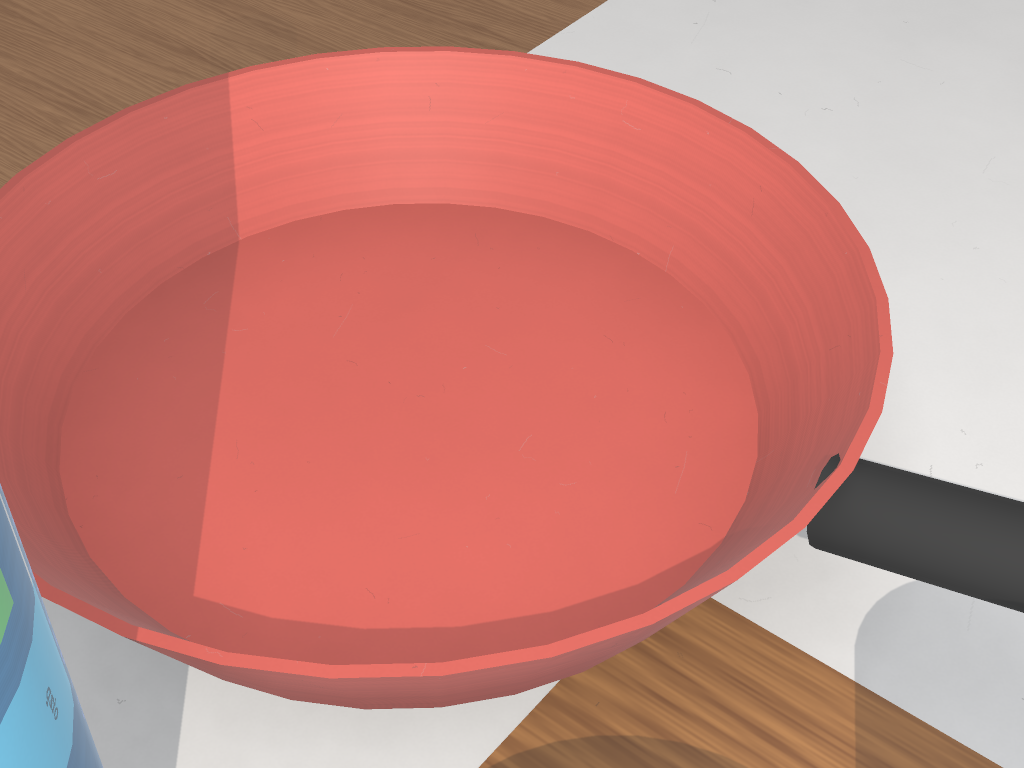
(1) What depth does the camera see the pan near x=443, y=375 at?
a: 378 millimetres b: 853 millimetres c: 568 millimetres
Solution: a
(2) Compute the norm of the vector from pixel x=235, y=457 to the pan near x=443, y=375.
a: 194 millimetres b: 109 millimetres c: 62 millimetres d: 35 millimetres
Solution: c
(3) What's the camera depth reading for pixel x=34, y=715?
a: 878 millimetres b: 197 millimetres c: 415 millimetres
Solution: b
